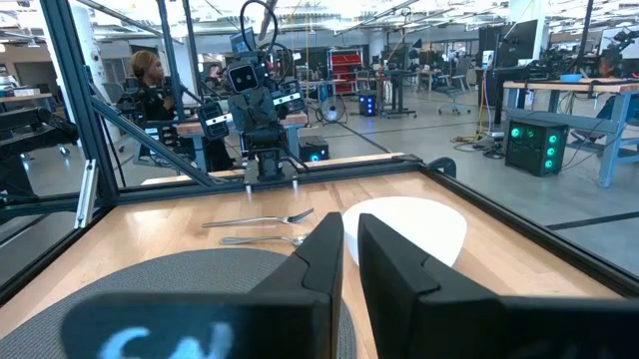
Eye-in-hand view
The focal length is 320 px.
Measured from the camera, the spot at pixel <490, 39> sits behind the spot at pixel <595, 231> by 170.9 cm.
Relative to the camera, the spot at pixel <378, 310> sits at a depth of 8.2 cm.
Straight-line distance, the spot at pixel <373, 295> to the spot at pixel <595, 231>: 282.1 cm.
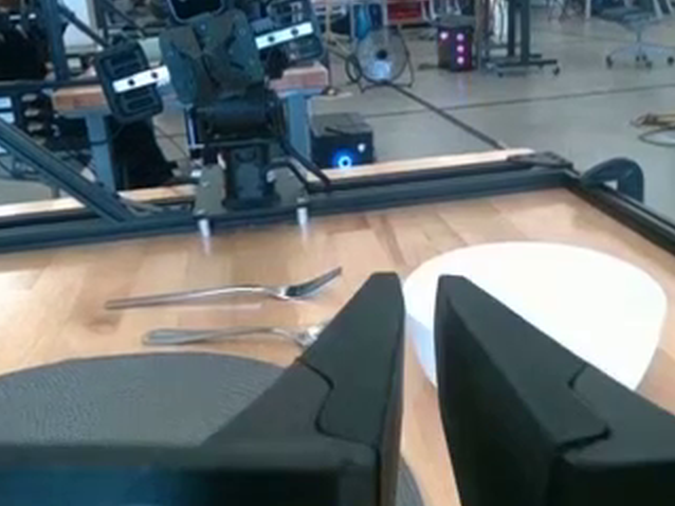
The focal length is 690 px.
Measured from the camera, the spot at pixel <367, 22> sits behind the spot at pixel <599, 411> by 470.1 cm.
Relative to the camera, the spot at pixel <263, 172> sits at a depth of 76.1 cm.
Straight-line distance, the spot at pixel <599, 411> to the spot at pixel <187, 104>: 52.4 cm.
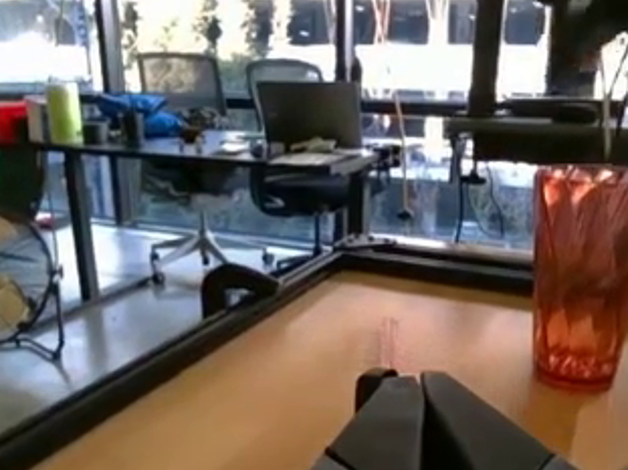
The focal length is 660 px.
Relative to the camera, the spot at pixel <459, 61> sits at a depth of 315.8 cm.
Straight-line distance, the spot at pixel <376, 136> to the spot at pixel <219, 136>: 99.0 cm.
